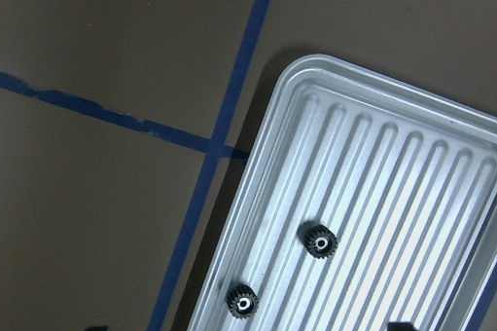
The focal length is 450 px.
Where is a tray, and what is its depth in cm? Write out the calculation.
Location: (406, 161)
Opposite edges: (228, 213), (477, 304)
Span in the image = √((477 - 228)² + (304 - 213)²) = 265 px
Actual span ≈ 20.3 cm
Depth = focal length × actual span / span in the image = 450 × 20.3 / 265 = 34.5 cm
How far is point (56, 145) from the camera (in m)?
0.302
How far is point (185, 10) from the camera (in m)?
0.292
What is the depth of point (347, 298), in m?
0.338
